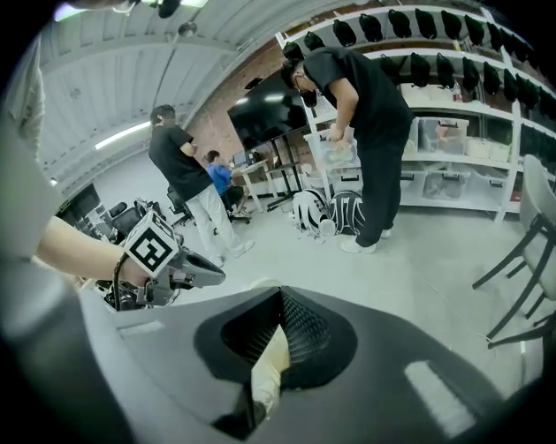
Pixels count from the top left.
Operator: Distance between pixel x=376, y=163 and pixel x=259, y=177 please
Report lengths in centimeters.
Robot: 227 centimeters.
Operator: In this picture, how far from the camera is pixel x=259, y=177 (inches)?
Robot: 101 inches.
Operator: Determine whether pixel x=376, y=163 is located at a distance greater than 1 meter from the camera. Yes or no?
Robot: No.
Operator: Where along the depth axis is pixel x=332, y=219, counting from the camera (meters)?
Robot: 1.14 meters.
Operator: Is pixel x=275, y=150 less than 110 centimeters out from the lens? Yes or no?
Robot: No.
